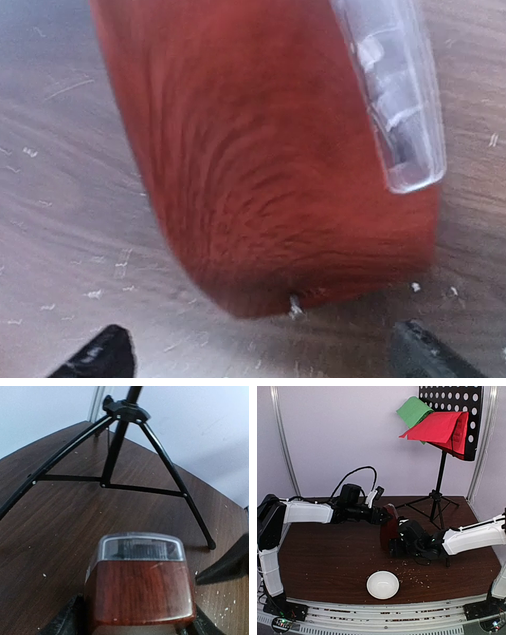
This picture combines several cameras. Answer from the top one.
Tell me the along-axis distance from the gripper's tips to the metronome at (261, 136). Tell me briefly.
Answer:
The gripper's remaining advance to be level with the metronome at (261, 136) is 12mm.
